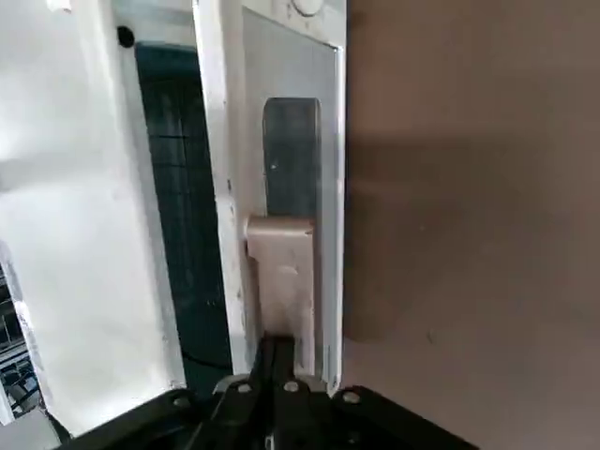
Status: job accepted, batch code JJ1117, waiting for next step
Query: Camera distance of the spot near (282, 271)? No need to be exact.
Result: 144 millimeters
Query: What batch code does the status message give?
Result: The batch code is JJ1117.
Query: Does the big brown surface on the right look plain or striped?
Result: Plain
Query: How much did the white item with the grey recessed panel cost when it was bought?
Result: I can't tell its price from a photo.
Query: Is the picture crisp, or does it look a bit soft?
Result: It looks a bit soft, with fine details slightly blurred.
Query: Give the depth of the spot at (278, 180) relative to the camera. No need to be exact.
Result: 261 millimeters
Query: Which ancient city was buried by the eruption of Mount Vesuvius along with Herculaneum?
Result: Pompeii
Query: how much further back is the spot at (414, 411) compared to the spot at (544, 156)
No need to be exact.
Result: 115 millimeters
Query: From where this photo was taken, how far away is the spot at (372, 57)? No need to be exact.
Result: 271 millimeters
